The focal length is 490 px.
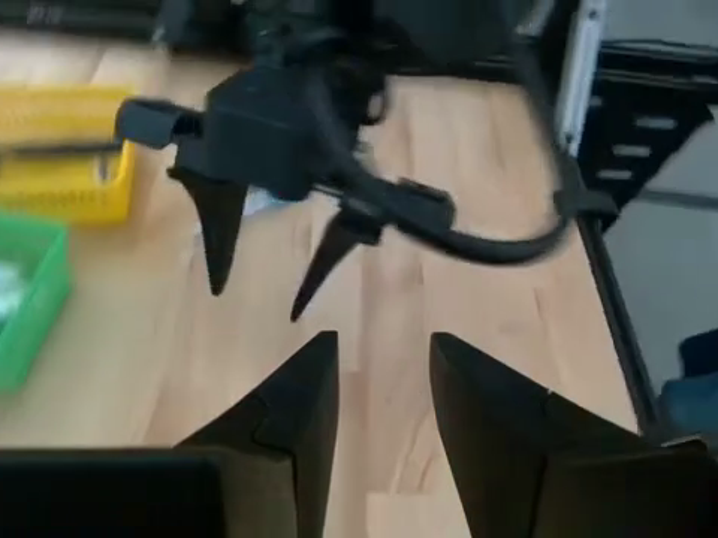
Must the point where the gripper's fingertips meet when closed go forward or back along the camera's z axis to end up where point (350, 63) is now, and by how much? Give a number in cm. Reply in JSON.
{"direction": "forward", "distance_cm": 11.6}

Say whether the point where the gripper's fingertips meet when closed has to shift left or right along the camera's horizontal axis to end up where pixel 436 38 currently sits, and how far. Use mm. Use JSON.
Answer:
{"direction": "right", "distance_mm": 21}

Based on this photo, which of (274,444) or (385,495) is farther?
(385,495)

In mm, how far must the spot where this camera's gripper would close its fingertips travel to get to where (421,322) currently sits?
265

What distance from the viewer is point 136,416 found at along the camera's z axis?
0.31 m

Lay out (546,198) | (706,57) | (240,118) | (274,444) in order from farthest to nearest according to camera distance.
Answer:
(706,57)
(546,198)
(240,118)
(274,444)

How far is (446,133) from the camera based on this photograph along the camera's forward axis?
0.49m

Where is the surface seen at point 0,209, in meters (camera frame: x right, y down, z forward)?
(-0.259, -0.043, 0.338)

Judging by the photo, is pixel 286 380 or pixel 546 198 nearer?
pixel 286 380

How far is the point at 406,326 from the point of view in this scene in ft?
1.20

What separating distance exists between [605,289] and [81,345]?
406mm

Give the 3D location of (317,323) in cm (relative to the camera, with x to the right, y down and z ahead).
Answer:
(-3.1, 4.1, 35.9)

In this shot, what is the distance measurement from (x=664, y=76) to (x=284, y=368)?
643 mm

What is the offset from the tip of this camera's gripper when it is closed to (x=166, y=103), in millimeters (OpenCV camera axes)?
(-106, -106, 138)

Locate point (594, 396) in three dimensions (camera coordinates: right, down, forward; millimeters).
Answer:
(171, 93, 355)

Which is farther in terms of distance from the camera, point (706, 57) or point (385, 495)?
point (706, 57)

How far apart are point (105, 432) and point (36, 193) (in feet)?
0.58

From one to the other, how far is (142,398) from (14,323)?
0.09m

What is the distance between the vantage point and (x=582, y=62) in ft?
1.59

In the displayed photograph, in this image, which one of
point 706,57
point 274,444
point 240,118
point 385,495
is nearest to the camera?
point 274,444

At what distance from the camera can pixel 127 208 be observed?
0.39m

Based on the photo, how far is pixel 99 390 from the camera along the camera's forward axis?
31.1cm

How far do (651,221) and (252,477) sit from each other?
184.1cm

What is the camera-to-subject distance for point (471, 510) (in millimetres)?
82

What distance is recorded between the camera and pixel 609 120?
0.58m

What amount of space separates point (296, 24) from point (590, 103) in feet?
1.49

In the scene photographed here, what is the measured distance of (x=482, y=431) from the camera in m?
0.08
